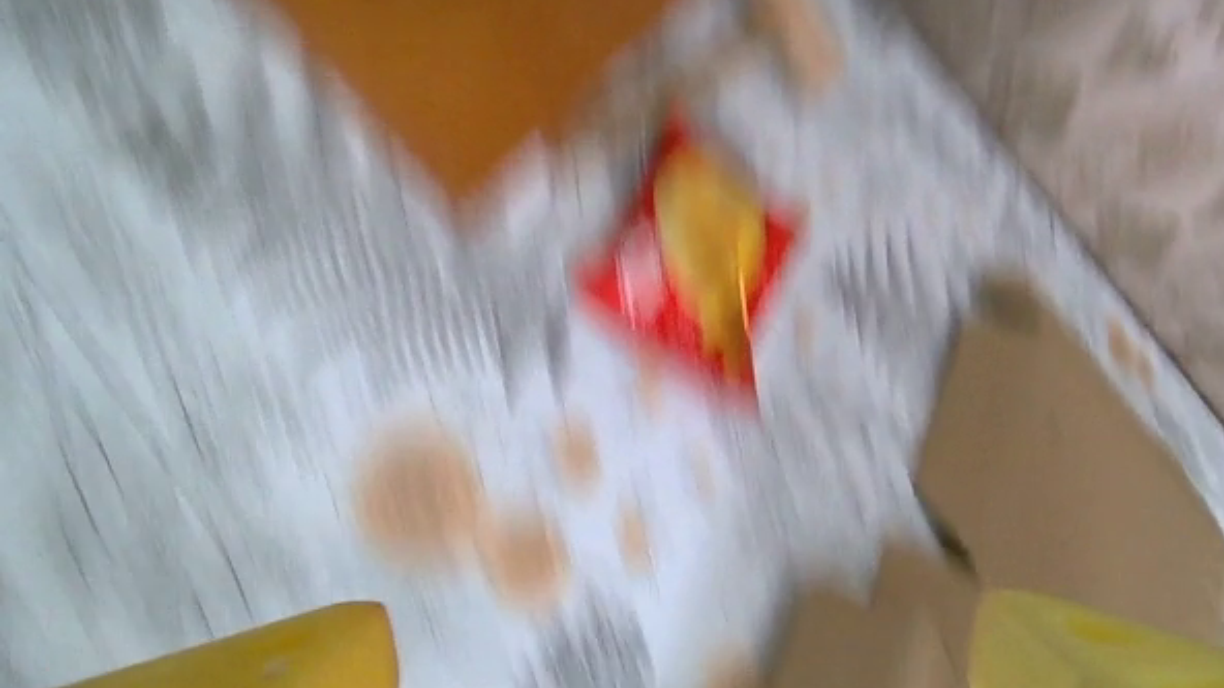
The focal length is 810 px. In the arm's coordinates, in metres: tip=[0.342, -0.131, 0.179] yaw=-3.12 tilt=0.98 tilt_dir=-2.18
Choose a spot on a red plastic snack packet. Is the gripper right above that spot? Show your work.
Red plastic snack packet: pixel (691, 267)
Spot straight below the gripper: (277, 609)
Offset right in the picture ≈ 0.130 m
Offset up in the picture ≈ 0.121 m
Picture right, in the arm's axes = (cos(yaw), sin(yaw)) = (cos(-3.12), sin(-3.12)) = (-1.000, -0.022)
Picture up, in the arm's axes = (-sin(yaw), cos(yaw)) = (0.022, -1.000)
Move = offset right × picture right + offset up × picture up = 0.130 × (-1.000, -0.022) + 0.121 × (0.022, -1.000) = (-0.127, -0.124) m
Target = tip + move = (0.342, -0.131) + (-0.127, -0.124) = (0.215, -0.255) m
Distance to move = √((-0.127)² + (-0.124)²) = 0.177 m
Lined up (within 0.02 m)? 0.177 ≥ 0.02, so no
